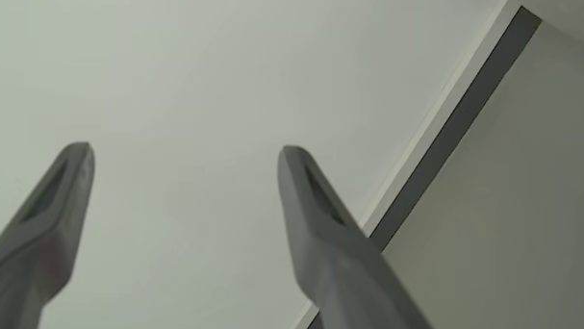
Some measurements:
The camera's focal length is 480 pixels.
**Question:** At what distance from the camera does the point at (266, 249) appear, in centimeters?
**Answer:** That's 85.1 centimeters.

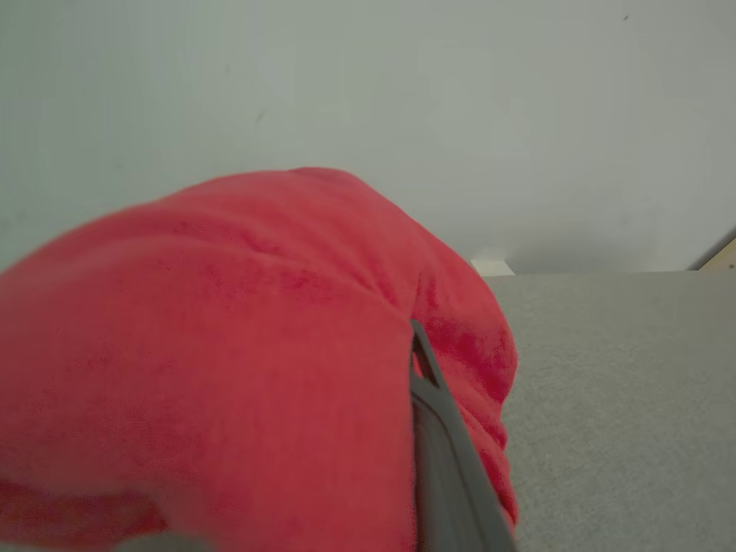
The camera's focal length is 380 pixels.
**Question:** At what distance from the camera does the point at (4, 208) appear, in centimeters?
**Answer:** That's 34.2 centimeters.

